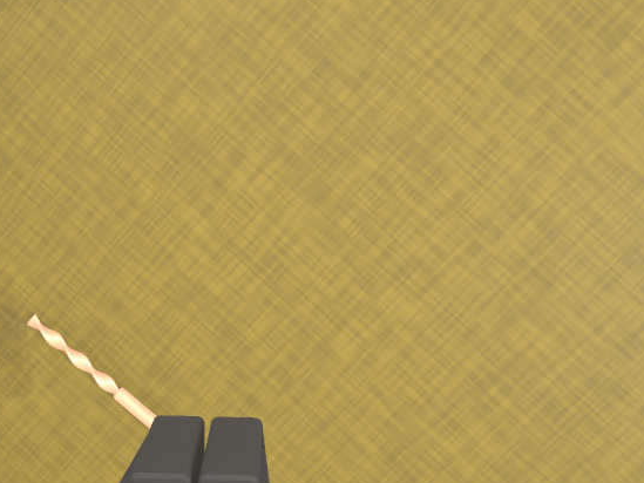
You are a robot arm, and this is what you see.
Q: Find the depth of the spot at pixel 617,303.
A: 0.177 m
Q: Kindly provide the distance between the spot at pixel 326,28 and the spot at pixel 205,29.
A: 0.034 m
Q: The spot at pixel 312,24 — depth?
A: 0.175 m
Q: I need the actual distance from the spot at pixel 617,303 to the spot at pixel 312,24, not the on-screen one.
A: 0.114 m
Q: Between the spot at pixel 449,443 and the spot at pixel 94,398, how far is it?
A: 0.107 m
Q: At what distance from the camera does the spot at pixel 449,443 appear?
A: 0.181 m
Q: What depth would a depth sensor at the camera report for the spot at pixel 399,291?
A: 0.178 m
